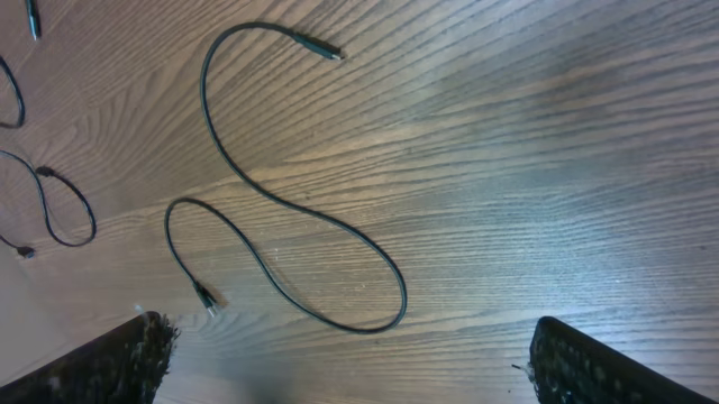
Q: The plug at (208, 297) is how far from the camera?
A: 46.2 cm.
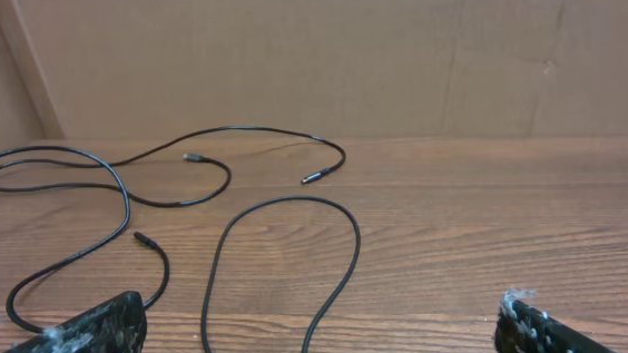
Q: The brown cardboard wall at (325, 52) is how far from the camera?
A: 55.8 cm.
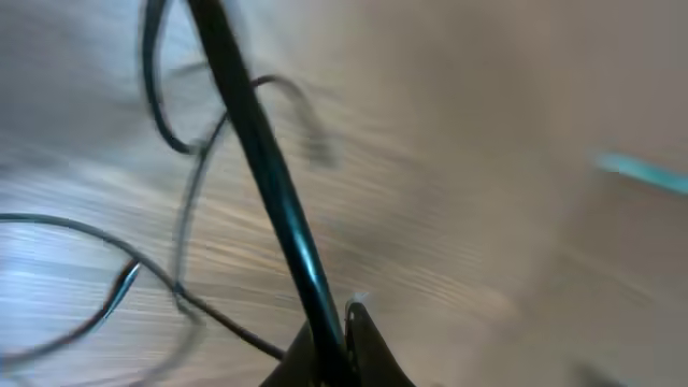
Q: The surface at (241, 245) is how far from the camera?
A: 29.3 cm.
